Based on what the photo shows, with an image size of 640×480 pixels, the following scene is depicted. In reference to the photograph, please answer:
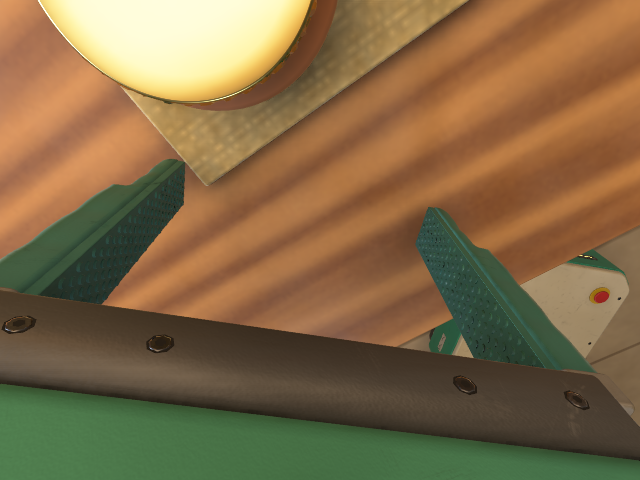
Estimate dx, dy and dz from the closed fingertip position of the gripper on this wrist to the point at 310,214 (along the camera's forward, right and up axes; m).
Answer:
(0.029, 0.001, -0.003)

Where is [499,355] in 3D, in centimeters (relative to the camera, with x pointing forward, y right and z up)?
(12.4, 5.8, -3.7)

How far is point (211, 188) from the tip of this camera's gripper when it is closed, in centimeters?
6.2

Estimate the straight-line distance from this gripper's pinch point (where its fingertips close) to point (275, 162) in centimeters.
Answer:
3.5

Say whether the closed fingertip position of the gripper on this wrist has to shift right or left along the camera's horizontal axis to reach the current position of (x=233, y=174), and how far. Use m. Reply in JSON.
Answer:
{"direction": "left", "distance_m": 0.043}

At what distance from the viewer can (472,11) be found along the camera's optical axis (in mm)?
188

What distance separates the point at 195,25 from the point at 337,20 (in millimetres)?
99

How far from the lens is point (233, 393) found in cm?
6.3

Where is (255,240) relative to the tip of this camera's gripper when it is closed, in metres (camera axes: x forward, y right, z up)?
(0.036, -0.034, -0.019)

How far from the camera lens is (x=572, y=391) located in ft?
0.263

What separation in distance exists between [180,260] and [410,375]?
0.674ft

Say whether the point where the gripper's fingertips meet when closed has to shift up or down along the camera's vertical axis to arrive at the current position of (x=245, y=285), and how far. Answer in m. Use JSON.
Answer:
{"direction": "down", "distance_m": 0.049}

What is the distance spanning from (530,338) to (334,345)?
70mm

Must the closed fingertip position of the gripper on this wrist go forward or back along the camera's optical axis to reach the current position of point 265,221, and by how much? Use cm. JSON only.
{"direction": "forward", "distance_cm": 3.0}

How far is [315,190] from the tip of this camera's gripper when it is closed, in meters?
0.025

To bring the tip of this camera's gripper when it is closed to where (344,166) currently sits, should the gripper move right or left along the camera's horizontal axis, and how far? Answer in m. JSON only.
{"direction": "right", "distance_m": 0.021}

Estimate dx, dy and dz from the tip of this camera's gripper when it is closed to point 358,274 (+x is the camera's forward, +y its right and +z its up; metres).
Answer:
(0.049, 0.033, -0.042)

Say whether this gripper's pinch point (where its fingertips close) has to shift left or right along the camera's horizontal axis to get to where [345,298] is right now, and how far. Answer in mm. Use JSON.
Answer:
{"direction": "right", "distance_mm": 25}

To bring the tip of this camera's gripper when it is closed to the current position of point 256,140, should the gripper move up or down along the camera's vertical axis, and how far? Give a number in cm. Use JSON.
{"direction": "up", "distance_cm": 3.4}

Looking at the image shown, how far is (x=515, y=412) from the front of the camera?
7.2cm
